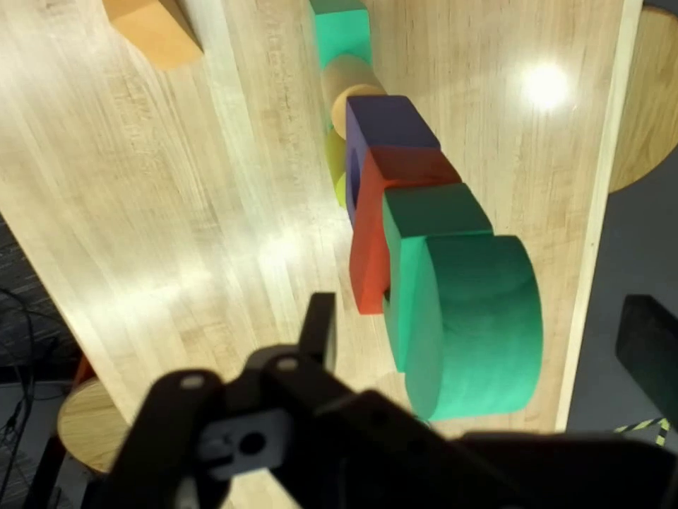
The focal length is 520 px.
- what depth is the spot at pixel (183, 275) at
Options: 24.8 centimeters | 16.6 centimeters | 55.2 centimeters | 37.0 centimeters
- 55.2 centimeters
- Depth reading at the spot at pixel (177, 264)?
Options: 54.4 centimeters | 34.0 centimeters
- 54.4 centimeters
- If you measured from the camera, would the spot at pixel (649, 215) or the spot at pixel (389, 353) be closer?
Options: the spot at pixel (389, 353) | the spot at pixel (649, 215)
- the spot at pixel (389, 353)
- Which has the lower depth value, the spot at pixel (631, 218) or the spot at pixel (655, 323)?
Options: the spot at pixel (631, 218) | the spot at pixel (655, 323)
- the spot at pixel (655, 323)
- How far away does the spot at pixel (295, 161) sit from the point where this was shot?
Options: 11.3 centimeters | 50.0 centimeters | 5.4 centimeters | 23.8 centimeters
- 50.0 centimeters
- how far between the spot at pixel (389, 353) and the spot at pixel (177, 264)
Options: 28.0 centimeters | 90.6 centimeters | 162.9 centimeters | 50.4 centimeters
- 28.0 centimeters
